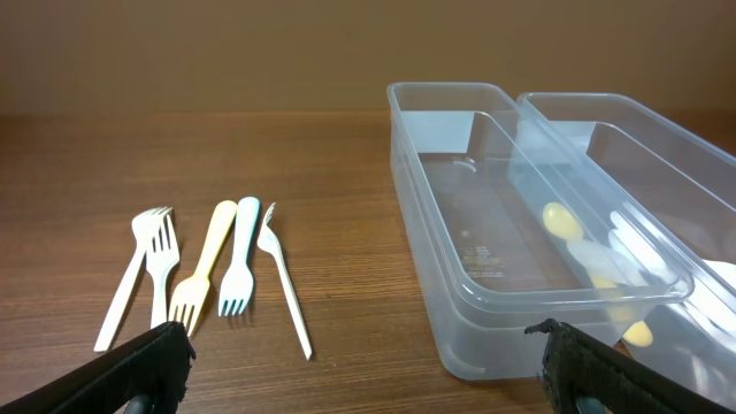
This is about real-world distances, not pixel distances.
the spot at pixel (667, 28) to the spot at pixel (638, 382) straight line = 730 millimeters
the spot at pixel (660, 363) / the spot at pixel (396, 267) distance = 198 millimeters
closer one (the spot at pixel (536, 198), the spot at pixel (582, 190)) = The spot at pixel (582, 190)
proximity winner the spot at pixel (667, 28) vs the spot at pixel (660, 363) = The spot at pixel (660, 363)
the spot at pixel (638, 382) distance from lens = 64 millimeters
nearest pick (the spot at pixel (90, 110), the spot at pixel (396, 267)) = The spot at pixel (396, 267)
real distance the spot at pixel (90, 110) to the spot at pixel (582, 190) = 673 millimeters
